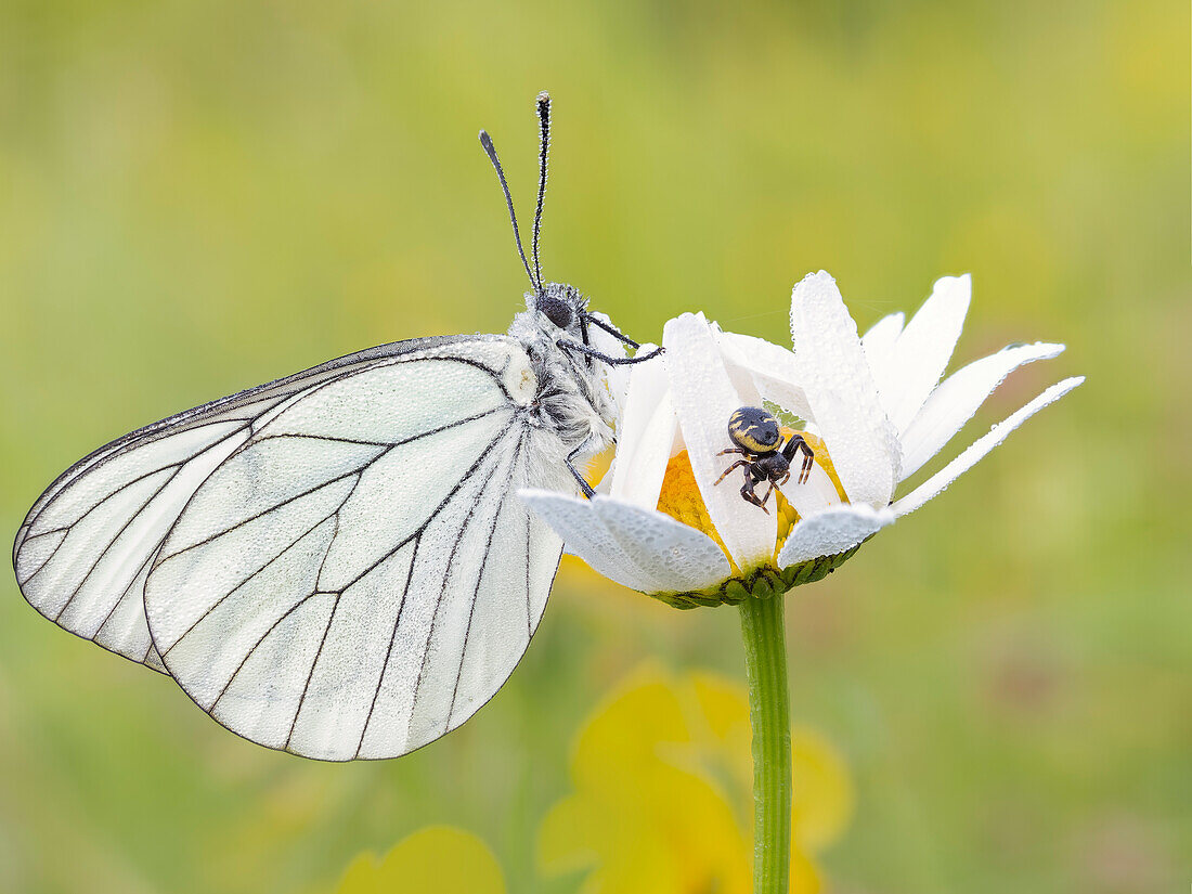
nearest pick (the white daisy flower seen at (841, 432), the white butterfly seen at (337, 527)) = the white daisy flower
deeper object, point (1149, 639) vs point (705, 420) = point (1149, 639)
depth to the small spider seen at (763, 453) = 88 mm
sensor-to-point (616, 753) distance = 102 mm
3D dist the small spider seen at (763, 453) to the white daisy flower seen at (841, 432) = 5 mm
range to point (191, 559) = 115 mm
the white butterfly seen at (337, 527) → point (191, 559) length = 11 mm
